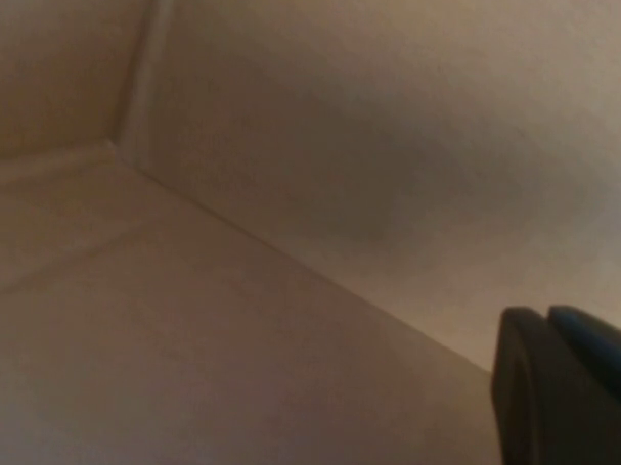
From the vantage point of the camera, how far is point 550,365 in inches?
3.73

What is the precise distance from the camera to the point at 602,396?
87 mm

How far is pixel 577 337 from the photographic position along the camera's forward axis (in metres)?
0.10

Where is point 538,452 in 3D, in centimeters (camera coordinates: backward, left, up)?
(-7.3, -2.7, -2.6)

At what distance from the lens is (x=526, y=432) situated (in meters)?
0.08

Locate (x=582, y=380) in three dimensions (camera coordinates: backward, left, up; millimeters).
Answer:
(-91, -39, -22)

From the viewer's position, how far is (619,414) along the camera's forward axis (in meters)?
0.08

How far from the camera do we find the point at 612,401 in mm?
86

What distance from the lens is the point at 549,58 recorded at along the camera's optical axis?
14.7 centimetres

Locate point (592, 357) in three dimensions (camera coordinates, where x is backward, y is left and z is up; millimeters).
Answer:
(-97, -44, -19)

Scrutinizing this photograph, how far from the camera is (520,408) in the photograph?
0.08 m

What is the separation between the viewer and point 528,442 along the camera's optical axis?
7.6 cm
